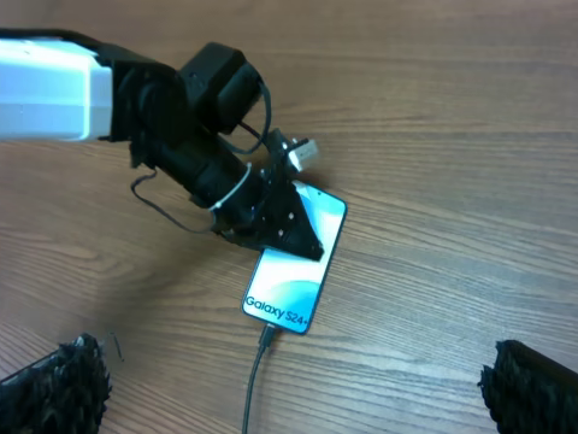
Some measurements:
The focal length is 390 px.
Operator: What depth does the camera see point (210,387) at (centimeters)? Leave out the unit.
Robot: 42.2
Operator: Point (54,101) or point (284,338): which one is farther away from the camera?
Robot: point (284,338)
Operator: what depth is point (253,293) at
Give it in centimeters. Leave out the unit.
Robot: 44.1
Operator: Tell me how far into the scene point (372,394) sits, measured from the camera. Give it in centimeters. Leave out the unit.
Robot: 37.1
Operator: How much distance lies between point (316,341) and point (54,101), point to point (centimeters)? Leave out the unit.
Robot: 31.2
